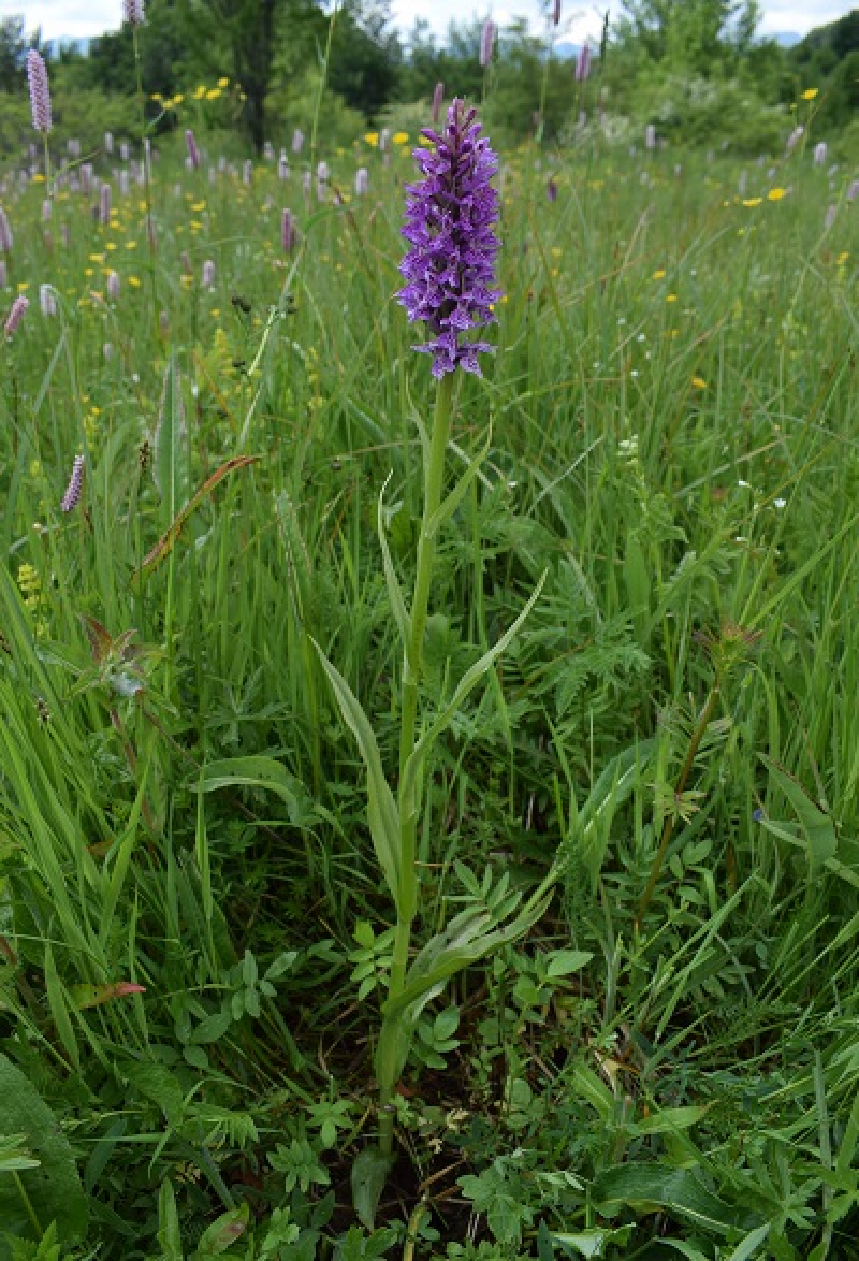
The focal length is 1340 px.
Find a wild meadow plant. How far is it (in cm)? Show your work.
Location: (391, 821)
Opposite edges: (366, 1216), (460, 108)
Span in the image = √((460 − 366)² + (1216 − 108)²) = 1112 px
Real span ≈ 42.8 cm
Depth = focal length × real span ÷ span in the image = 1340 × 42.8 ÷ 1112 = 51.6 cm
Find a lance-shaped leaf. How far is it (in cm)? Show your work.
Location: (374, 780)
Opposite edges: (314, 641), (398, 914)
Span in the image = √((398 − 314)² + (914 − 641)²) = 286 px
Real span ≈ 11.4 cm
Depth = focal length × real span ÷ span in the image = 1340 × 11.4 ÷ 286 = 53.4 cm
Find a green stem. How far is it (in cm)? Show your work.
Location: (404, 742)
Opposite edges: (385, 1154), (449, 374)
Span in the image = √((449 − 385)² + (1154 − 374)²) = 783 px
Real span ≈ 30.9 cm
Depth = focal length × real span ÷ span in the image = 1340 × 30.9 ÷ 783 = 52.9 cm
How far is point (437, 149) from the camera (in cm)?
49.7
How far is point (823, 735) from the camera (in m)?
0.62
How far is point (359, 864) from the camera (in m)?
0.64
